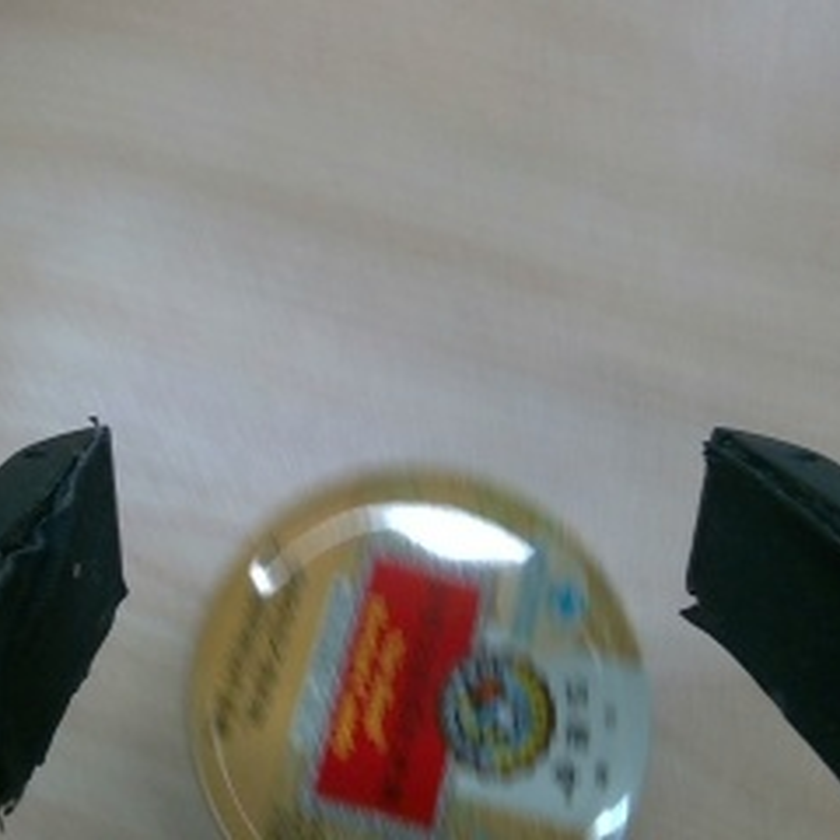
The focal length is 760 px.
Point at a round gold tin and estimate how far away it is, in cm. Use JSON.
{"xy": [421, 677], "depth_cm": 10.9}
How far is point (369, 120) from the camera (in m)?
0.17
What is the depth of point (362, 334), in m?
0.16
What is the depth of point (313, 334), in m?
0.16
